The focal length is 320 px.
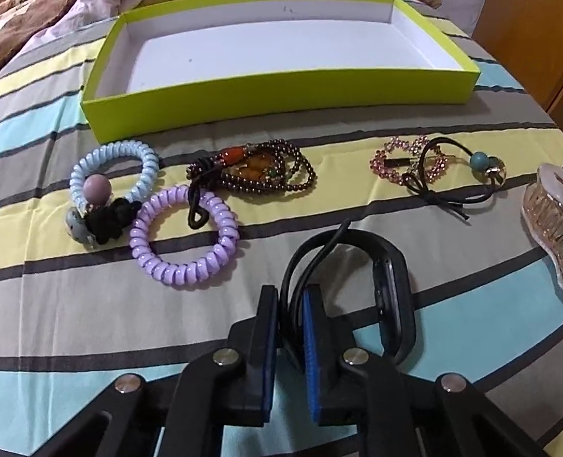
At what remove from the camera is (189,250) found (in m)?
0.144

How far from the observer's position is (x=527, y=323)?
127 millimetres

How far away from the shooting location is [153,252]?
142mm

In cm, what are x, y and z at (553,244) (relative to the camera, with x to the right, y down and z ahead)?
(15.2, 1.1, 13.0)

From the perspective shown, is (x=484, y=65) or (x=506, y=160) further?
(x=484, y=65)

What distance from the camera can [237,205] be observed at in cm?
15.6

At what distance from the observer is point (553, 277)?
0.139m

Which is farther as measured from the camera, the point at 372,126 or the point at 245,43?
the point at 245,43

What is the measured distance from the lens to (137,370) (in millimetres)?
115

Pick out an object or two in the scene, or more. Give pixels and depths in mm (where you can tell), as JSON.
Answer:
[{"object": "teal bead", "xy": [480, 162], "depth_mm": 164}, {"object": "brown bead bracelet", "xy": [262, 167]}, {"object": "empty lime-green box", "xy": [273, 89], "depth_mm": 170}, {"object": "black wristband", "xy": [389, 291], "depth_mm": 125}, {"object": "blue coil tie", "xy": [115, 167]}, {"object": "purple coil tie", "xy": [185, 239]}]

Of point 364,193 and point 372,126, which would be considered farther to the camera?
point 372,126

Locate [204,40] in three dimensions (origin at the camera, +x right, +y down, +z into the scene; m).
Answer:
(-0.067, -0.161, 0.234)

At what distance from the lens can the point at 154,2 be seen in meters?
0.626

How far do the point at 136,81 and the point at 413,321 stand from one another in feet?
0.775

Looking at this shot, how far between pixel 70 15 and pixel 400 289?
2.241ft

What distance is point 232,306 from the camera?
0.131 metres

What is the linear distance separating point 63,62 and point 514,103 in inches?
17.22

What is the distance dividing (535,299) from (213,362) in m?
0.169
